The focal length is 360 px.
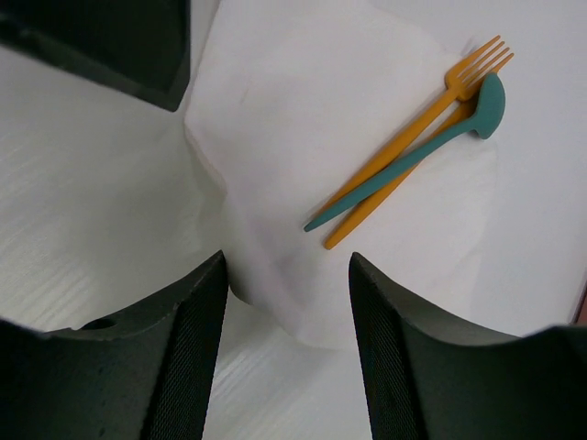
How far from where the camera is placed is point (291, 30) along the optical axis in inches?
7.41

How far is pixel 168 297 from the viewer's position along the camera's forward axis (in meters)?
0.096

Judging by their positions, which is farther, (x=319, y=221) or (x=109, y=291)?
(x=319, y=221)

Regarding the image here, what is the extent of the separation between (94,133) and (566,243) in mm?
327

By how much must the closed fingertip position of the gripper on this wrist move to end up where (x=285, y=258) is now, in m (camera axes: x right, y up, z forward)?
(-0.002, -0.001, 0.033)

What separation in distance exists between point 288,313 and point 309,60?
0.438 feet

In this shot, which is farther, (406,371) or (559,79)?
(559,79)

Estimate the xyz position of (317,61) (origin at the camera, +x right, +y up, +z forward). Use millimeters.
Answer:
(12, 85, 194)

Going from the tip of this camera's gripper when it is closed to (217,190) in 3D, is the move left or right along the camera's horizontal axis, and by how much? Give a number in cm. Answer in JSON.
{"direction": "left", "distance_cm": 3.4}

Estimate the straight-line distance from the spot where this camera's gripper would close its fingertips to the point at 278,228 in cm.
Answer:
3.5

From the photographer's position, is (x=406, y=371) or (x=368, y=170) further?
(x=368, y=170)

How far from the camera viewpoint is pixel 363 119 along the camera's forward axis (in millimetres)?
204

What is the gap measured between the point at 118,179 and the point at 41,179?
0.092 ft

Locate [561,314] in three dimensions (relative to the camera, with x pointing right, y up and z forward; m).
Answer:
(0.203, -0.073, 0.270)

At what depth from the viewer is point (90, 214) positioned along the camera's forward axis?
0.486ft

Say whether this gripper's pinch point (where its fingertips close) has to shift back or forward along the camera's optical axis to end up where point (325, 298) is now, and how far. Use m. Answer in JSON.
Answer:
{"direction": "forward", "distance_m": 0.041}

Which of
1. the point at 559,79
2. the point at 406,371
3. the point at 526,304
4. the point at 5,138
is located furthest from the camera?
the point at 559,79

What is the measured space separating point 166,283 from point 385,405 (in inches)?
4.18

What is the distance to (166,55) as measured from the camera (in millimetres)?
93

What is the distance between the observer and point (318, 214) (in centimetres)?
19.1

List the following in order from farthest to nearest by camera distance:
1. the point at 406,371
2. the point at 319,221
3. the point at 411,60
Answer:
the point at 411,60, the point at 319,221, the point at 406,371

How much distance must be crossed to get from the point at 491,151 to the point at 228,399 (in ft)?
0.744

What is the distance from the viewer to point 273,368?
0.583 ft

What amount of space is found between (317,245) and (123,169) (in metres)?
0.100

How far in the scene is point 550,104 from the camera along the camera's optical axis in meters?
0.278

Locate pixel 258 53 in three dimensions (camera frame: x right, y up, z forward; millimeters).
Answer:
(-19, 84, 180)

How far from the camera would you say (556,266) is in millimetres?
271
